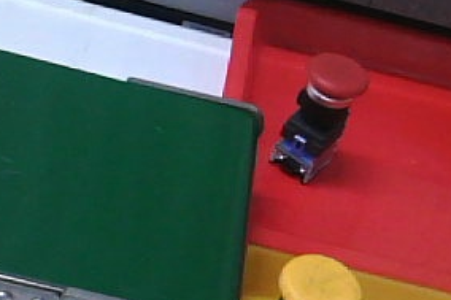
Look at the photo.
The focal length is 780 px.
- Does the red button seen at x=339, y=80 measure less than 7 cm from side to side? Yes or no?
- yes
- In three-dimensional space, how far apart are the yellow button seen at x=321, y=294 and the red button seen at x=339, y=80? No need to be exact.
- 16 cm
